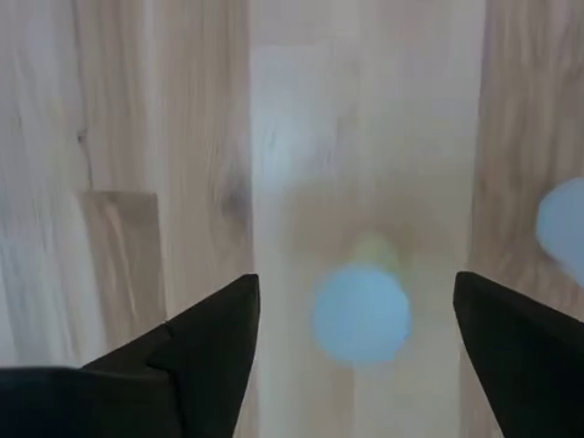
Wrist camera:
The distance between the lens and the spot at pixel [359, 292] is 9.8 cm.
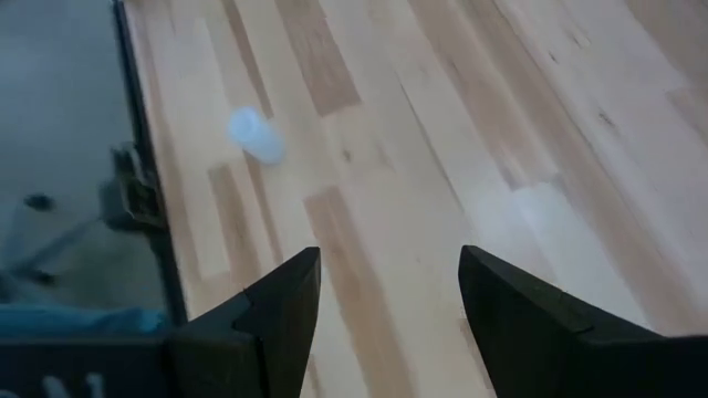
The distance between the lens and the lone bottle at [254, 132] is 31.1 cm.
